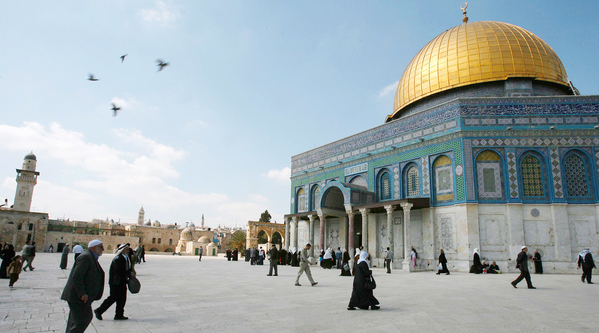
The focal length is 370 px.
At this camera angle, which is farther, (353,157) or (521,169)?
(353,157)

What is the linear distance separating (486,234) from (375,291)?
1084cm

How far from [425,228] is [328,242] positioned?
28.7ft

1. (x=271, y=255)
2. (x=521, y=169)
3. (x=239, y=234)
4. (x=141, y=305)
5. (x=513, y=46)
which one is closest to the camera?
(x=141, y=305)

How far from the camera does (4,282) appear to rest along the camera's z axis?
10.3 m

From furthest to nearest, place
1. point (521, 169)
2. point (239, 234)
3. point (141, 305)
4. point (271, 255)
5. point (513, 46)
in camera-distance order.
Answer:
point (239, 234)
point (513, 46)
point (521, 169)
point (271, 255)
point (141, 305)

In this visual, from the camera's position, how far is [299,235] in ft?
99.1

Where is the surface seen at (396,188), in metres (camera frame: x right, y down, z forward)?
(5.76, 1.32, 21.94)

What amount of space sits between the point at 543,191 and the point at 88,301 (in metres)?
20.0

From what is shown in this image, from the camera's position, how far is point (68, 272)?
14.1 m

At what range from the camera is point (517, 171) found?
18.3 m

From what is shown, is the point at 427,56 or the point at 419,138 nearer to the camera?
the point at 419,138

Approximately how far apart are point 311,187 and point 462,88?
41.7ft

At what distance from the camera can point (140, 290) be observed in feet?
30.5

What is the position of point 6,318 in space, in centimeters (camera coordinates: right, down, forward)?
(-441, 229, 554)

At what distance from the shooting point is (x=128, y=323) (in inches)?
214

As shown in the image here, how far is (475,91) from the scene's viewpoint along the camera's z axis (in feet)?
73.0

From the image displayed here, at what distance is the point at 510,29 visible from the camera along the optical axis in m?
23.5

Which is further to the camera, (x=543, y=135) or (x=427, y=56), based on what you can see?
(x=427, y=56)

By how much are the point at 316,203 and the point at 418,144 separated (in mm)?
8142

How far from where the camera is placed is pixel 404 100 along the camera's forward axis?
2567 cm

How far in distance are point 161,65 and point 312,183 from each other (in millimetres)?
19073

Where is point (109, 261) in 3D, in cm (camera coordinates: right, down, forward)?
(-1158, 579, 2241)
